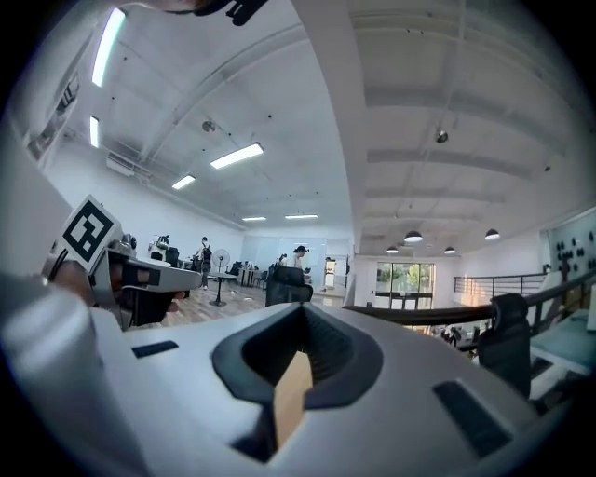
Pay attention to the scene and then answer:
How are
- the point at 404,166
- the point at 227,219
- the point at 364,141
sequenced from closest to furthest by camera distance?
the point at 364,141 → the point at 404,166 → the point at 227,219

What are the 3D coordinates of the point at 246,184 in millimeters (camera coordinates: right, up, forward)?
(-1940, 1749, 4532)

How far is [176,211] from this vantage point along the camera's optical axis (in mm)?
4222

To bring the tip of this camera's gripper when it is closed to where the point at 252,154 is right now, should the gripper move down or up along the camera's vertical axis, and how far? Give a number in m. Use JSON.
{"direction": "up", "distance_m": 1.363}

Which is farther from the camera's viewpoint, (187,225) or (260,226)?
(260,226)

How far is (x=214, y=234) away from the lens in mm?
5653

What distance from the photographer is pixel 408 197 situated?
372.6 centimetres

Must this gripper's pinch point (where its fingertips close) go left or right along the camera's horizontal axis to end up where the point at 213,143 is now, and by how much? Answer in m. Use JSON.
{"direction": "left", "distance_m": 2.108}

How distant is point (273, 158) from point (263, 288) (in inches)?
195.51

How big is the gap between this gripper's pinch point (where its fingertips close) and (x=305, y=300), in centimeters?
140.0

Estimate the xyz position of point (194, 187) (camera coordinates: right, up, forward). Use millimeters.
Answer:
(-4185, 1839, 4492)

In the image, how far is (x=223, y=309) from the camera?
259.4cm

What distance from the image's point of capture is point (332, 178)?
12.627 feet

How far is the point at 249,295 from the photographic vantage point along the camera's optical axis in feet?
13.788

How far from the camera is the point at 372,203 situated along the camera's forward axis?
4333 mm

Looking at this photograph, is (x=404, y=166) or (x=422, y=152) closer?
(x=422, y=152)

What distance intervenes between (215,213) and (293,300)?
18.417 ft

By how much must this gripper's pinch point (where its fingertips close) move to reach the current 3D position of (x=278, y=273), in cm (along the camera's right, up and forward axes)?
(-24.4, -36.5, 137.2)

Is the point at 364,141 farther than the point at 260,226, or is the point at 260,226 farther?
the point at 260,226

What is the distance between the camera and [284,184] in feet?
14.548

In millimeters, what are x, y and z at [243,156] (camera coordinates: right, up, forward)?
(-974, 1317, 2051)

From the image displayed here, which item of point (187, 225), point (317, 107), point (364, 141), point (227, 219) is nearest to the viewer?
point (364, 141)

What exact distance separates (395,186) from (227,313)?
209.03 inches

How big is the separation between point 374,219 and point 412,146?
3.241m

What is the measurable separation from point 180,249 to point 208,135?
165.87 inches

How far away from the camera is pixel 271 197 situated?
5348mm

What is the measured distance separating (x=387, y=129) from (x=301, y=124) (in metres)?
1.641
